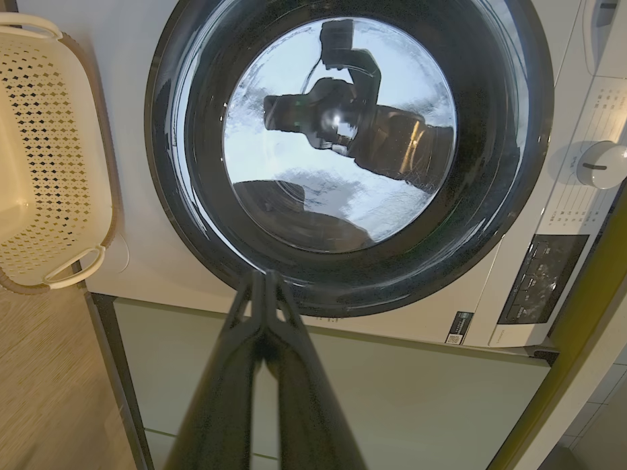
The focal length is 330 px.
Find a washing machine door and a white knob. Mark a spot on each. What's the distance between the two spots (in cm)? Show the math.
Washing machine door: at (508, 174), depth ≈ 37.1 cm
White knob: at (605, 163), depth ≈ 35.6 cm
Gap across the image ≈ 10.9 cm
Depth gap = 37.1 - 35.6 = 1.5 cm
Distance = √(gap across the image² + depth gap²) = √(10.9² + 1.5²) = 11.0 cm
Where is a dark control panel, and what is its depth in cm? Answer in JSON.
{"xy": [541, 276], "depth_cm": 43.4}
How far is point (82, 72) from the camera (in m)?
0.43
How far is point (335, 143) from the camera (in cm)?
44.0
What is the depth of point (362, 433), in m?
0.63
